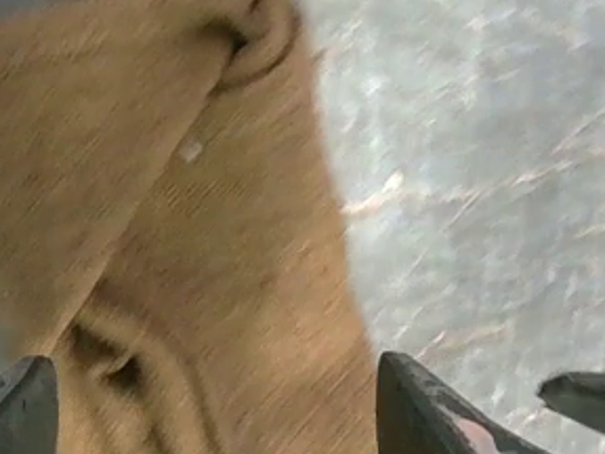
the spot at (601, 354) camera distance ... 13in
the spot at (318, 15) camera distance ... 8in
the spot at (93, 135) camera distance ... 6in
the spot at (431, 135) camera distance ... 10in
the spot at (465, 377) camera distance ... 11in
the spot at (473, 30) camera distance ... 10in
